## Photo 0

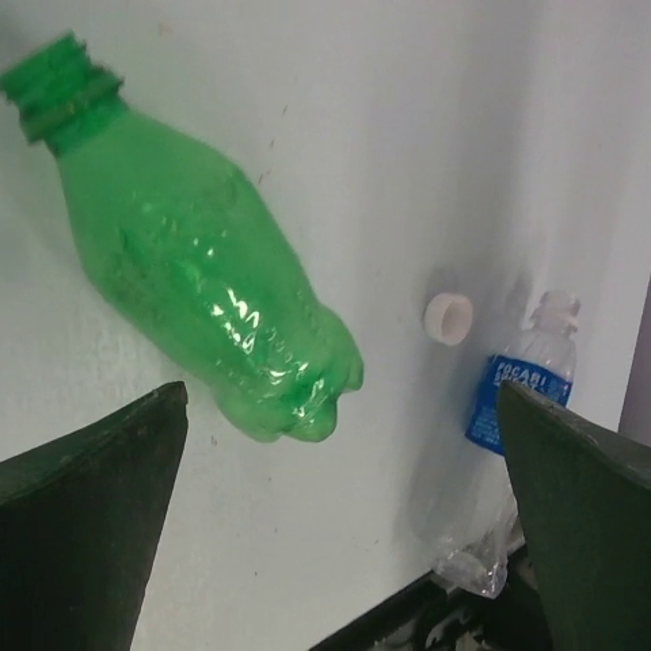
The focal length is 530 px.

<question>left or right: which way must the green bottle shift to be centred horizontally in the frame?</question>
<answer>right</answer>
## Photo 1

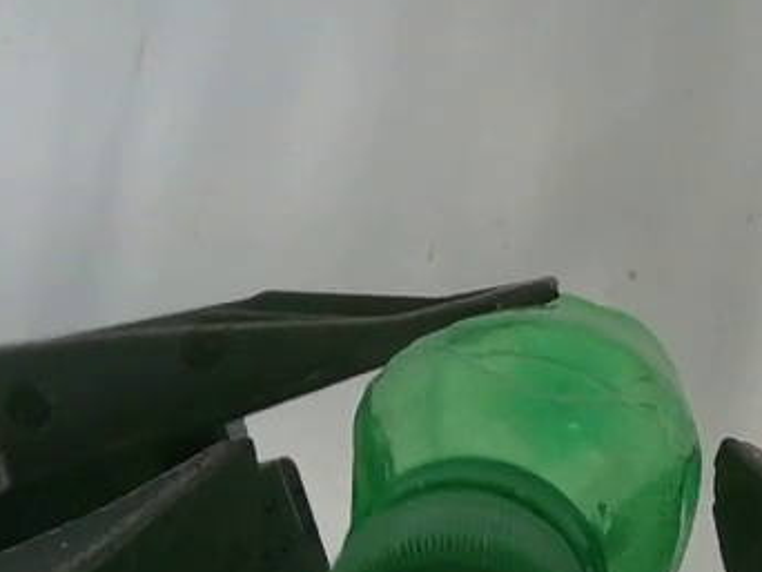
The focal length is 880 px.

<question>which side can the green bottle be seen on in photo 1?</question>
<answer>right</answer>
